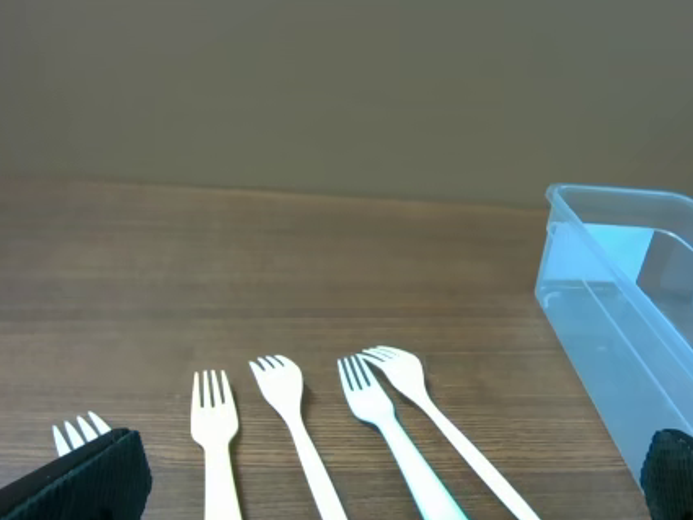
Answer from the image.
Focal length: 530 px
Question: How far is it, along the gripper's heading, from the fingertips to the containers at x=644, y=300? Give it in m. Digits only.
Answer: 0.188

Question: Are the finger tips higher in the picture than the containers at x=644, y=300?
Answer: no

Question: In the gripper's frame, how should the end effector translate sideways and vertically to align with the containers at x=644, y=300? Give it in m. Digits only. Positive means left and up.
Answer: (-0.137, -0.074)

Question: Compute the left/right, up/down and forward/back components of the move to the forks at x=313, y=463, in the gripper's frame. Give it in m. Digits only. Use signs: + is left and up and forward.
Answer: (0.048, -0.153, 0.144)

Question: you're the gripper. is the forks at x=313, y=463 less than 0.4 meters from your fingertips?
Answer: yes

